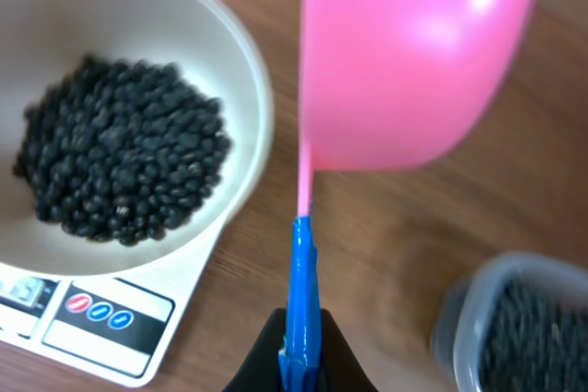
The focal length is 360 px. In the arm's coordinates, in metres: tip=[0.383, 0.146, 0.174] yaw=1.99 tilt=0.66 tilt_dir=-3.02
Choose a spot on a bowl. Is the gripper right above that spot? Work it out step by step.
Bowl: at (248, 104)
Spot straight below the gripper: (250, 287)
Gap right in the picture ≈ -0.011 m
Gap up in the picture ≈ 0.109 m
Picture right, in the arm's axes = (cos(yaw), sin(yaw)) = (cos(1.99), sin(1.99)) = (-0.407, 0.913)
Picture up, in the arm's axes = (-sin(yaw), cos(yaw)) = (-0.913, -0.407)
Move = gap right × picture right + gap up × picture up = -0.011 × (-0.407, 0.913) + 0.109 × (-0.913, -0.407) = (-0.095, -0.054) m
New position = tip + move = (0.383, 0.146) + (-0.095, -0.054) = (0.288, 0.092) m
Length of the move = √((-0.095)² + (-0.054)²) = 0.109 m
Lined up (within 0.02 m)? 0.109 ≥ 0.02, so no
